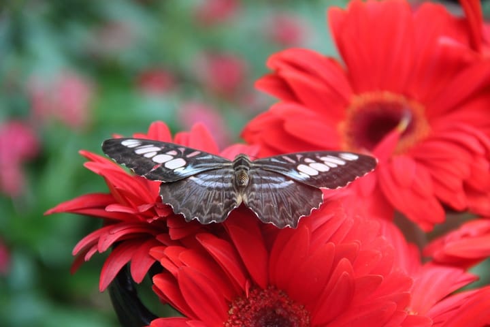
### Tell me the distance from the camera to the red daisy bloom at 134,209. I need it in cm. Return JSON.
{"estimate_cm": 31.0}

### Tell me the distance from the camera to the butterfly at 239,179. I need it in cm. Return JSON.
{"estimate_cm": 31.6}

### Tell me the distance from the camera to the surface at 288,88. I need it in cm. Return JSON.
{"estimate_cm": 40.1}

### Tell me the distance from the camera to the surface at 169,170. I need it in cm. Return JSON.
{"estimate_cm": 31.9}

### Tell me the distance from the camera to the surface at 295,262. I need it in cm. Return JSON.
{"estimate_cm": 31.0}

### Tell me the distance from the camera to the surface at 393,200. I need it in cm. Return JSON.
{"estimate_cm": 37.2}

